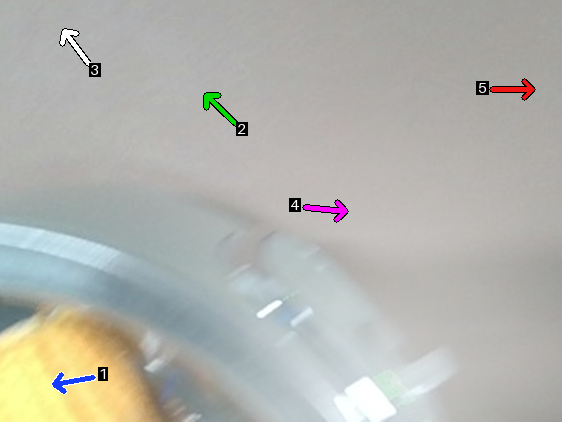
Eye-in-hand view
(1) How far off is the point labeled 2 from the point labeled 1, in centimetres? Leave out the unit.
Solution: 13.2
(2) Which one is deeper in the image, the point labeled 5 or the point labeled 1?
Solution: point labeled 5
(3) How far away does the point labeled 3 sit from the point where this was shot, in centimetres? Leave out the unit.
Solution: 29.7
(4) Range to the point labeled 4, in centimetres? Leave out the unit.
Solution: 29.6
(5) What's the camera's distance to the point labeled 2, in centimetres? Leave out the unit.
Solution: 29.6
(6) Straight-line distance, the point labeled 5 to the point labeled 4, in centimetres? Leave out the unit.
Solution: 8.3
